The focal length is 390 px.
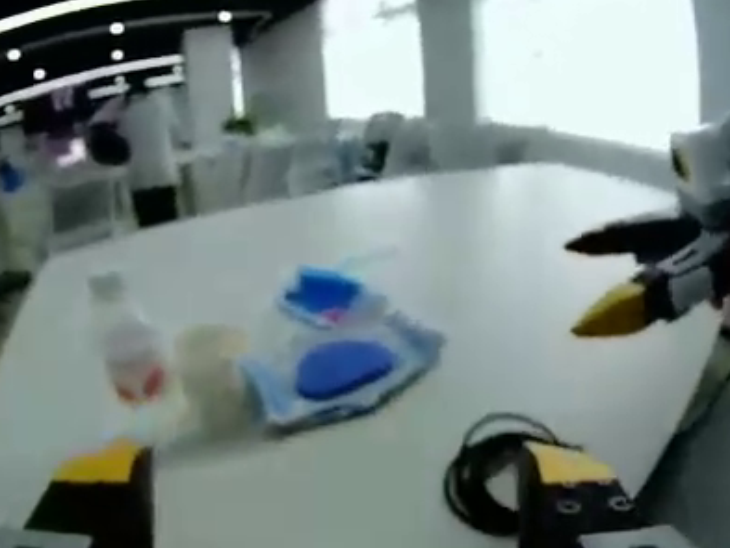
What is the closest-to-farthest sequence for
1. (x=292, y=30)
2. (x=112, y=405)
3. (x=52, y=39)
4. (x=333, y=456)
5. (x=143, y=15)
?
1. (x=333, y=456)
2. (x=112, y=405)
3. (x=52, y=39)
4. (x=143, y=15)
5. (x=292, y=30)

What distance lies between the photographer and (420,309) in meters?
0.56

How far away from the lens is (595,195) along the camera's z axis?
1262 mm

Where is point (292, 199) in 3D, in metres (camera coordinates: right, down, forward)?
(-0.224, -0.234, 1.207)

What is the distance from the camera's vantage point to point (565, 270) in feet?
2.18

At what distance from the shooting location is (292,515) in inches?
10.18

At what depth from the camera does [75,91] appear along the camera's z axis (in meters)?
2.21

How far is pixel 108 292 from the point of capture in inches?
10.32

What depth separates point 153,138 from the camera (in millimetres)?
2348

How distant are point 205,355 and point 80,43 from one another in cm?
616.1

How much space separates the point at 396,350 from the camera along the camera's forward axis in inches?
17.76

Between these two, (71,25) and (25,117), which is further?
(71,25)

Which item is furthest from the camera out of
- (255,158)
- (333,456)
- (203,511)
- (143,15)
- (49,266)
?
(143,15)

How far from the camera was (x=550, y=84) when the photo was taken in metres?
2.30

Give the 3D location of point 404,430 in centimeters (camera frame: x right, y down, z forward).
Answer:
(3.8, 14.4, 34.7)

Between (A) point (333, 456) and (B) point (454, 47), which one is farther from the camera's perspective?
(B) point (454, 47)

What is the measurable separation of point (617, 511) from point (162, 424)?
0.40 metres

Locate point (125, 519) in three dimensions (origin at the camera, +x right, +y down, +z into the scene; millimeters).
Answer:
(-53, 56, 64)

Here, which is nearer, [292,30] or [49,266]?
[49,266]

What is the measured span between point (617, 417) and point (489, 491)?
0.575 ft

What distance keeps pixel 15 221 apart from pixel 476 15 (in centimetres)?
520.4

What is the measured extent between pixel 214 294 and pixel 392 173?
6.606 ft

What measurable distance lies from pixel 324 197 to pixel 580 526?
3.919 feet
